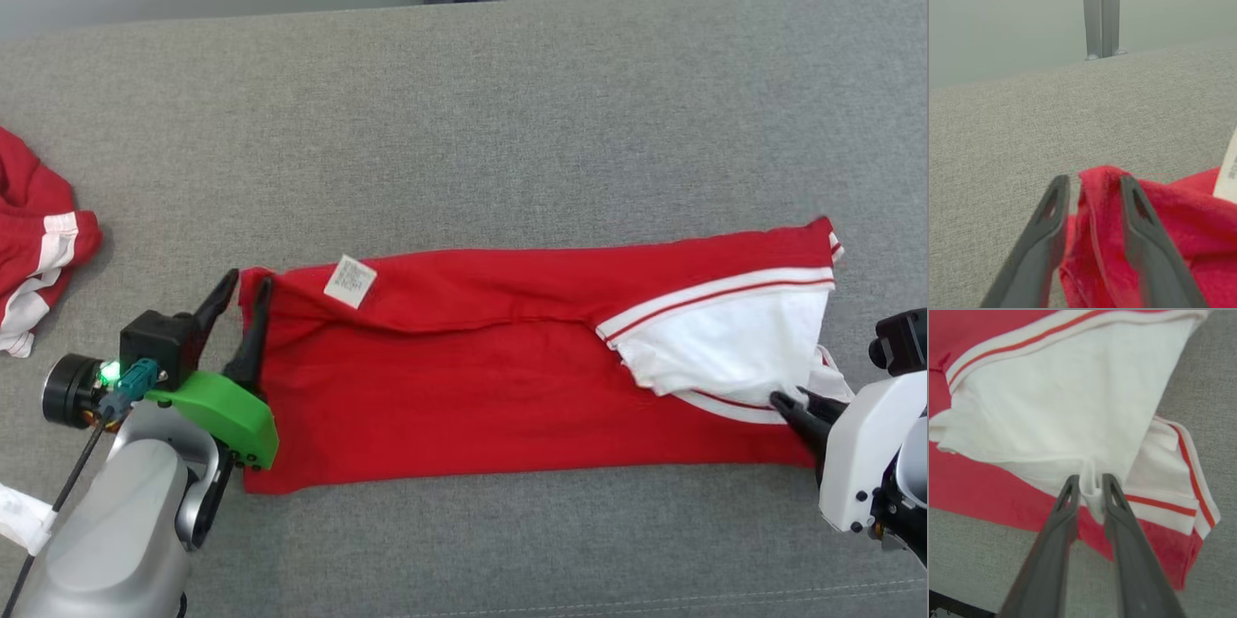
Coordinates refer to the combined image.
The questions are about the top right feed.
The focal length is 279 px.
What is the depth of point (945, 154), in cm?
21.9
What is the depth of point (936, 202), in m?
0.18
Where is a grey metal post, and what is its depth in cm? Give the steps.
Location: (1101, 13)
Edge pixels: (1084, 15), (1119, 15)
Span in the image = 1119 - 1084 = 35 px
True span ≈ 7.5 cm
Depth = focal length * true span / span in the image = 279 * 7.5 / 35 = 59.8 cm
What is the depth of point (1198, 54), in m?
0.32
